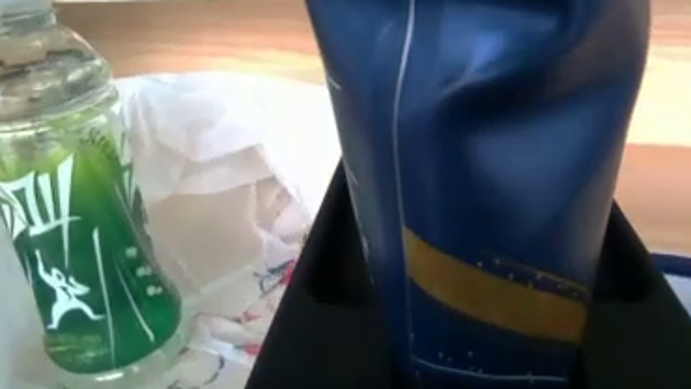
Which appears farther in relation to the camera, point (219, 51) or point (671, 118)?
point (219, 51)

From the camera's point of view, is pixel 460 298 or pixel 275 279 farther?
pixel 275 279

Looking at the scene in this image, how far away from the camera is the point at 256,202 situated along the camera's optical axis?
48.7 centimetres

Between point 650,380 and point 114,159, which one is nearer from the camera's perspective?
point 650,380

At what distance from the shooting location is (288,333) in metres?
0.08

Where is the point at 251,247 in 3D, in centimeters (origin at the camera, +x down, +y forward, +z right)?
(3.9, 47.2, -6.8)

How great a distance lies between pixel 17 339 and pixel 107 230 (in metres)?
0.09

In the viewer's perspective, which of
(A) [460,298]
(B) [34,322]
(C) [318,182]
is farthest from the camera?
(C) [318,182]

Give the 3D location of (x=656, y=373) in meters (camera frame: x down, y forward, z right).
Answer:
(0.021, 0.069, 0.036)

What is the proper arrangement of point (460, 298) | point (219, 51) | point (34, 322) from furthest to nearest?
1. point (219, 51)
2. point (34, 322)
3. point (460, 298)

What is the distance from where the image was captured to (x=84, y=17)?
730mm

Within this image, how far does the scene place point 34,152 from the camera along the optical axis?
303 mm

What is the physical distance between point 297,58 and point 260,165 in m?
0.21

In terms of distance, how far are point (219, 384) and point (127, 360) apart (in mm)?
53

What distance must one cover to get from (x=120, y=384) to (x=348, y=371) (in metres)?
0.33

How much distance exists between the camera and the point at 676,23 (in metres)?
0.48

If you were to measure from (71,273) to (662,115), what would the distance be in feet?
1.56

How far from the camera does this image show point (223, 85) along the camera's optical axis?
17.74 inches

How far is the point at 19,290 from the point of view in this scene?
375 millimetres

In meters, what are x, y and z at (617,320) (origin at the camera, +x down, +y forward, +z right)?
(0.016, 0.076, 0.034)

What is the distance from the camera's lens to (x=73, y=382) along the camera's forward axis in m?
0.37

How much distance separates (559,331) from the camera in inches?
2.69

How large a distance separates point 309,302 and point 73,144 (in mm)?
263
